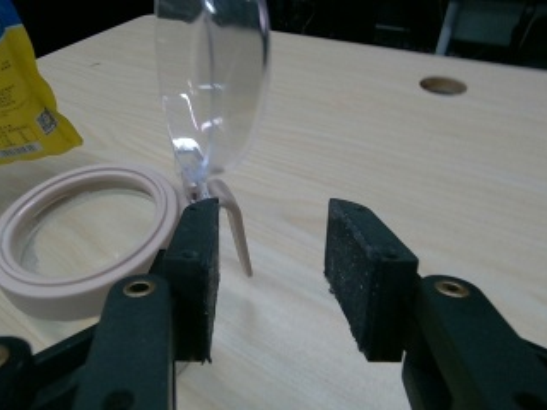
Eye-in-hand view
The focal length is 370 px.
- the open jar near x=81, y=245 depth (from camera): 0.259 m.
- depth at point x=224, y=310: 0.223 m.
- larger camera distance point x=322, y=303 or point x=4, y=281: Point x=322, y=303.
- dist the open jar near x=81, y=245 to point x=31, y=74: 0.121 m.
